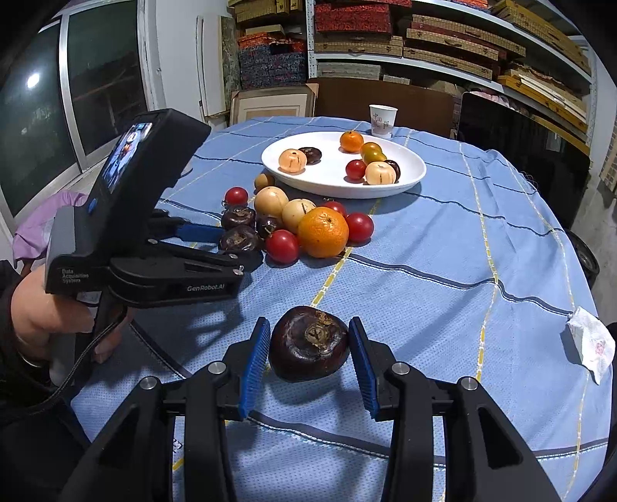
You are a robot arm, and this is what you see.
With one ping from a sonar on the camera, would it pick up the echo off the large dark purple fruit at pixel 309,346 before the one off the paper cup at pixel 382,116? yes
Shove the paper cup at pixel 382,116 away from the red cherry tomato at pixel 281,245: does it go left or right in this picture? right
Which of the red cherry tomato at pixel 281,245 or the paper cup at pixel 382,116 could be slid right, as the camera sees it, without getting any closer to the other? the paper cup
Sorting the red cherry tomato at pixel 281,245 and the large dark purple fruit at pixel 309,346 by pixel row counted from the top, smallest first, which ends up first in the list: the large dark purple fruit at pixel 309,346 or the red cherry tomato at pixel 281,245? the red cherry tomato
